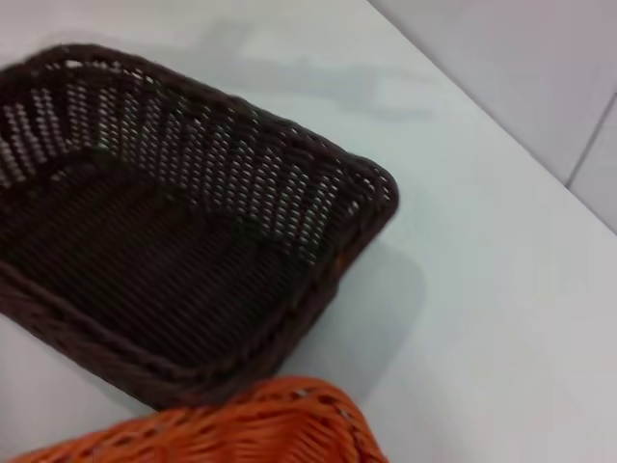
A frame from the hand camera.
estimated depth of the surface at 212,158 (cm):
46.6
the surface at 499,312 z distance from camera (cm):
45.9
camera-to-surface at 429,315 distance (cm):
45.0
the surface at 567,16 or the surface at 240,46 nearer camera:
surface at 567,16
camera depth of the surface at 374,80 (cm):
66.2
the surface at 114,147 observed depth (cm):
50.9
the surface at 240,46–the surface at 212,158 distance (cm):
26.8
